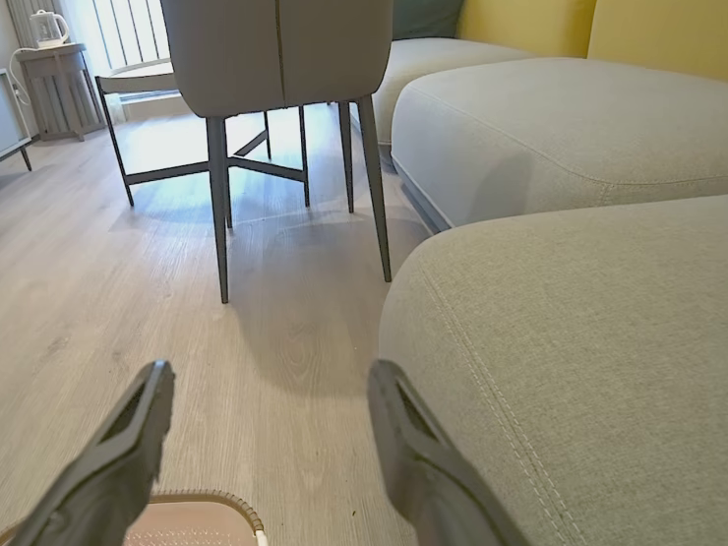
The depth of the spot at (563, 101) is 102cm.
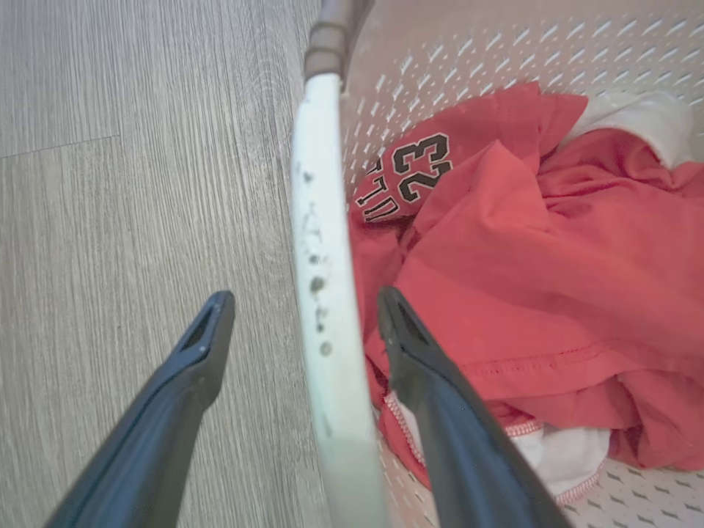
The depth of the spot at (158, 430) is 6cm.
